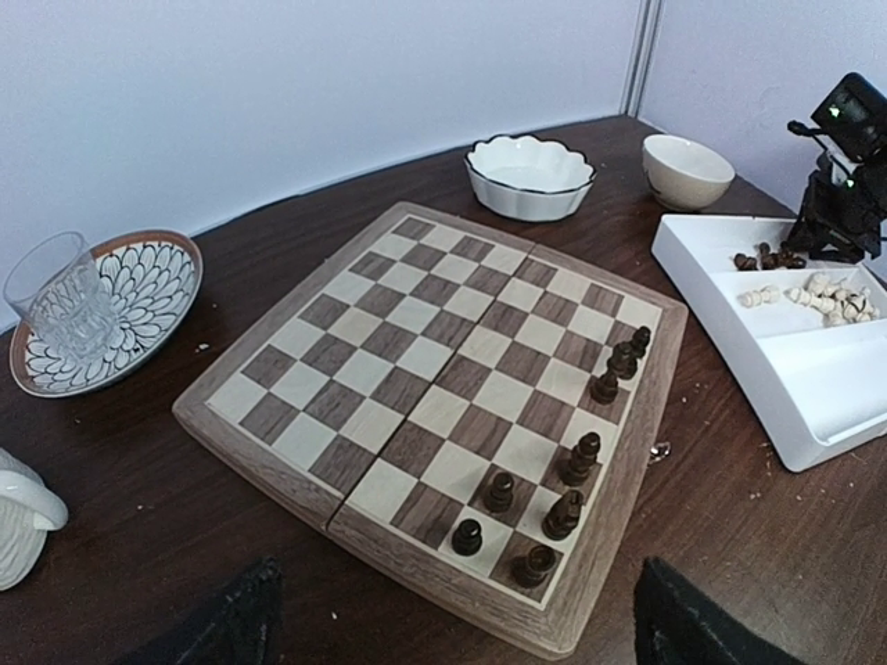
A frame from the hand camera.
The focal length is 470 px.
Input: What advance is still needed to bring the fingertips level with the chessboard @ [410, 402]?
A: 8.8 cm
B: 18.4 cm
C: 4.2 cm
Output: B
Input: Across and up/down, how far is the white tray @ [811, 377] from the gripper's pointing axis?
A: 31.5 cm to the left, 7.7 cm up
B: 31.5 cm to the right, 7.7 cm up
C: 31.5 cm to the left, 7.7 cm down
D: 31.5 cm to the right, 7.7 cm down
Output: D
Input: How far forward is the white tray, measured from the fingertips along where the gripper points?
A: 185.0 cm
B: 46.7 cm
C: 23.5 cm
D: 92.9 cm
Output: C
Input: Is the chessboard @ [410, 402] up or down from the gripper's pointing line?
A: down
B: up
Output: A
